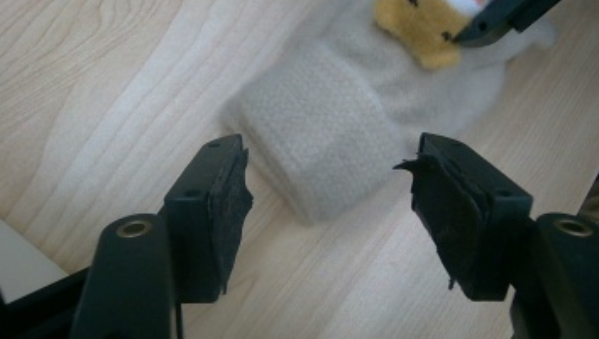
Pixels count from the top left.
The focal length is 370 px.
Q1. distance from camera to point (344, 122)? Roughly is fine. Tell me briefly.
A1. Relative to the camera, point (344, 122) sits at a depth of 161 mm.

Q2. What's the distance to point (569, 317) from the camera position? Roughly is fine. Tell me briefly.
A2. The distance between the lens and point (569, 317) is 54 mm.

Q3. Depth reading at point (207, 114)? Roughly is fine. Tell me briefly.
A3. The estimated depth of point (207, 114) from the camera is 192 mm.

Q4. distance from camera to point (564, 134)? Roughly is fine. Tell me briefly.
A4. The range from the camera to point (564, 134) is 222 mm.

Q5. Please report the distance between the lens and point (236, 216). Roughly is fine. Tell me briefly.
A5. Measured from the camera, point (236, 216) is 94 mm away.

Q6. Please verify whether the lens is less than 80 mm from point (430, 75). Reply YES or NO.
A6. NO

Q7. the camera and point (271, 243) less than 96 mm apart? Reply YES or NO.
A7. NO

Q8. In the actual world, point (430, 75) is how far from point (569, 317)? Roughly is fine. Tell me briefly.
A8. The direct distance between point (430, 75) and point (569, 317) works out to 135 mm.

